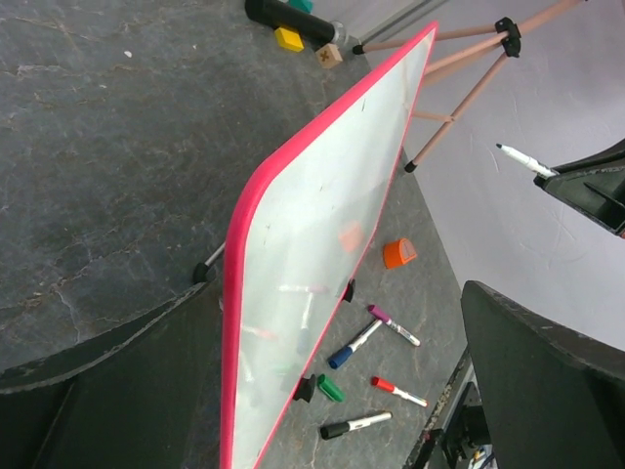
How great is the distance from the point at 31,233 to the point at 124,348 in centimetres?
26.2

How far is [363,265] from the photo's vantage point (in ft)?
2.08

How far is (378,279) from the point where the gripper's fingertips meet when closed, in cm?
51.3

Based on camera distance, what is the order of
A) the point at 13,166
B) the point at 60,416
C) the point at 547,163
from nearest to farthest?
the point at 60,416 < the point at 13,166 < the point at 547,163

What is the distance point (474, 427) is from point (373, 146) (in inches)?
22.29

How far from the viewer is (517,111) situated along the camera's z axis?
0.82m

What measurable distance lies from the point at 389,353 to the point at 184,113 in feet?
1.37

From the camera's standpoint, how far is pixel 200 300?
0.13 metres

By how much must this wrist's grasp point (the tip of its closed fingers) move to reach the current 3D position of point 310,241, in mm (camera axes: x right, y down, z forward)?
(-11, -15, 97)

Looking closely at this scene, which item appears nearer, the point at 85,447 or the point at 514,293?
the point at 85,447

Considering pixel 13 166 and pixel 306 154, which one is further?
pixel 13 166

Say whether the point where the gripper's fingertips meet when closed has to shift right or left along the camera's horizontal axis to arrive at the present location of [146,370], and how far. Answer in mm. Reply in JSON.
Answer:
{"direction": "left", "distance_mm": 47}

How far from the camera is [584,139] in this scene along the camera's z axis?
0.77 m

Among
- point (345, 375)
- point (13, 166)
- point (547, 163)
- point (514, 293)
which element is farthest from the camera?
point (514, 293)

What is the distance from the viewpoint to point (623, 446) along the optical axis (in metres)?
0.06

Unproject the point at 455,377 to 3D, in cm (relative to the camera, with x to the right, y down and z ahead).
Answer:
(26.4, 26.4, 75.8)

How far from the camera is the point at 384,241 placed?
0.71 metres

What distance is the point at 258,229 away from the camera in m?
0.15

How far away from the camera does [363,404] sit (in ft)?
1.71

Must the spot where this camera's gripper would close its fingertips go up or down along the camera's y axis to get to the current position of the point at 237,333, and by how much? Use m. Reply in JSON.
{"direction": "down", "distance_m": 0.021}

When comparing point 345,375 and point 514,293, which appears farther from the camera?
point 514,293

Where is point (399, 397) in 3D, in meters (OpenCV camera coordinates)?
(0.125, 0.231, 0.591)

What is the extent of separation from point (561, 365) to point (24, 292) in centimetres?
31.4

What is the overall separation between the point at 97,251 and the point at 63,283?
3.5 cm

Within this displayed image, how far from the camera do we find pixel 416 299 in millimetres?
738

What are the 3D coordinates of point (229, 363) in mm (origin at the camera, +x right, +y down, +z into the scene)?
(-35, 55, 184)
